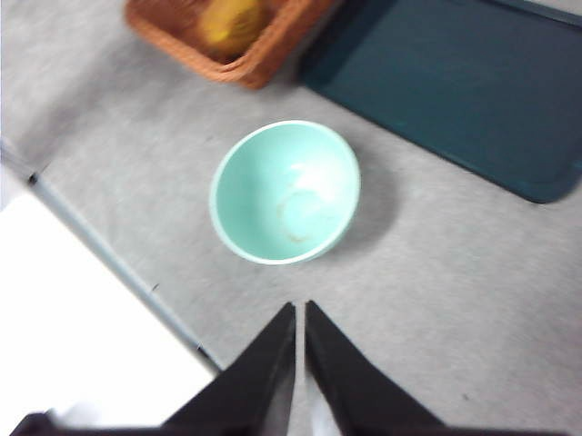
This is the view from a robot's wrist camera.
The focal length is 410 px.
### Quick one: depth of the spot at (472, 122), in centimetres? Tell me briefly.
The spot at (472, 122) sits about 34.3 cm away.

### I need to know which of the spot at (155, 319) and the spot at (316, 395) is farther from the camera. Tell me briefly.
The farther one is the spot at (155, 319).

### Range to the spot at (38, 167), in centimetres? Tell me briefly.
About 48.2 cm from the camera.

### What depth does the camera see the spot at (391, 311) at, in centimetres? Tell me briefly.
I'd estimate 31.7 cm.

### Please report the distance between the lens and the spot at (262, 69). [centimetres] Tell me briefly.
That's 39.7 cm.

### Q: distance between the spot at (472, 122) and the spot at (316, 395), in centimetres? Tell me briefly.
The distance is about 30.9 cm.

